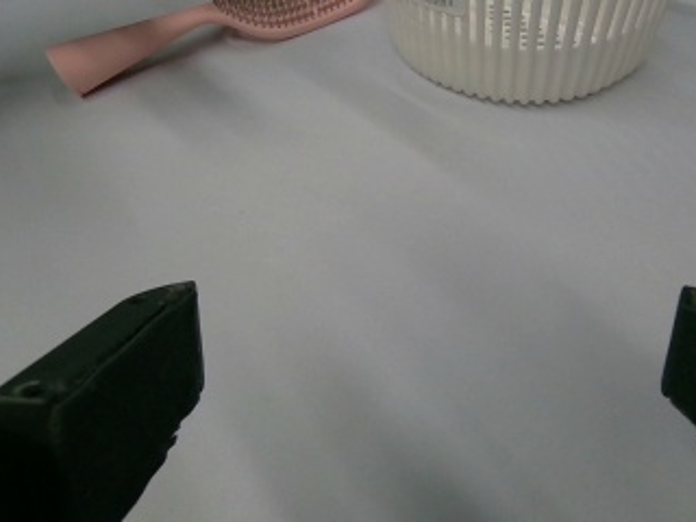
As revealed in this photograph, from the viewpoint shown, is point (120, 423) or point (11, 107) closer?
point (120, 423)

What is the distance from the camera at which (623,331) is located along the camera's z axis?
14.9 centimetres

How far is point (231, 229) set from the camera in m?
0.215

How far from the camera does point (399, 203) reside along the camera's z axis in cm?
20.5

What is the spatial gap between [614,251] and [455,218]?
2.42 inches

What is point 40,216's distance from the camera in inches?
9.77

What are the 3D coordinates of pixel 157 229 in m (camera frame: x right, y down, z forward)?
(-0.087, -0.015, 0.225)

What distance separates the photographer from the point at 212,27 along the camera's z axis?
34.7 cm

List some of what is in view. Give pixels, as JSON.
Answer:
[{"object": "brush", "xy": [251, 20]}]

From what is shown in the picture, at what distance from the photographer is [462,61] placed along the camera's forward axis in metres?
0.226

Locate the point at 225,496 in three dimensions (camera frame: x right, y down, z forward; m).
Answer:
(-0.037, 0.071, 0.145)

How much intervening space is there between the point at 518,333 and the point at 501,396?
0.077 feet

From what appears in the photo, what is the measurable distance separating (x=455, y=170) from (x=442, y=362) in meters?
0.094

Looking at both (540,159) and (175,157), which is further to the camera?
(175,157)

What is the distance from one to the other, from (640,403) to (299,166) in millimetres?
173

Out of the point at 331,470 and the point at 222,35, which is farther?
the point at 222,35

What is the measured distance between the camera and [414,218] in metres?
0.198

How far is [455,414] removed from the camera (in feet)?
0.474
